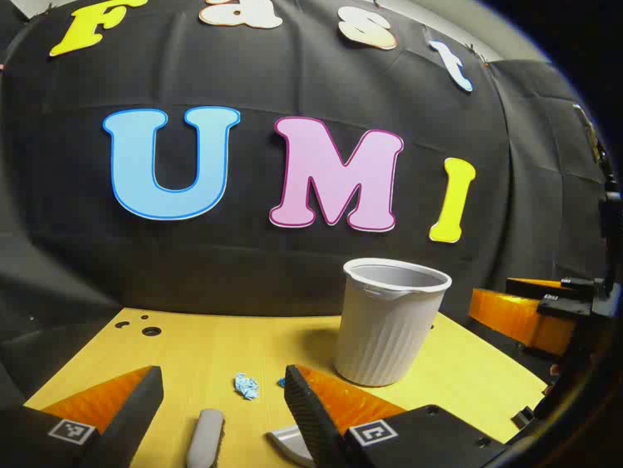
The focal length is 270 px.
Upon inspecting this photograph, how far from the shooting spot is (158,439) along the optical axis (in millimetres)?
238

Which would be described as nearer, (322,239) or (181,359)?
(181,359)

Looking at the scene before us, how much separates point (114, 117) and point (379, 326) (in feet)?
2.530

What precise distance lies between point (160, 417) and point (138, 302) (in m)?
0.434

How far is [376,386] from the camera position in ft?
1.538

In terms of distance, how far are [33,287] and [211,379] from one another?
1.846 ft

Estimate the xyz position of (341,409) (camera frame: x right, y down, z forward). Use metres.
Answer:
(0.021, 0.084, 0.094)

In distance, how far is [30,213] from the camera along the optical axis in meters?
0.420

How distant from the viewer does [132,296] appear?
0.599 metres

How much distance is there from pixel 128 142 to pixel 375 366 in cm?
77.4

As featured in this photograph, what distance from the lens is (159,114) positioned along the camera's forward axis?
0.498m

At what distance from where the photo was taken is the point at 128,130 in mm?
481

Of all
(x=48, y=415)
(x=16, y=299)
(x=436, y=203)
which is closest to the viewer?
(x=48, y=415)

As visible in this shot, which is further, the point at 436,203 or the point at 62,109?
the point at 436,203

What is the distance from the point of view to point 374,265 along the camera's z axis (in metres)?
0.579

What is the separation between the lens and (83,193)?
47.8 centimetres

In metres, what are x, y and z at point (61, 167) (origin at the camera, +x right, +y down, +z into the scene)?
(-0.613, -0.218, 0.437)

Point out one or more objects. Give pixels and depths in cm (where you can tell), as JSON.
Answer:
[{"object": "small grey broom", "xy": [197, 461]}, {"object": "yellow desktop", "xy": [226, 344], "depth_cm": 57.6}, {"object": "ribbed white garbage bin", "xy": [389, 321], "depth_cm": 42.3}, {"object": "dustpan", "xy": [291, 445], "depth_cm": 27.6}]
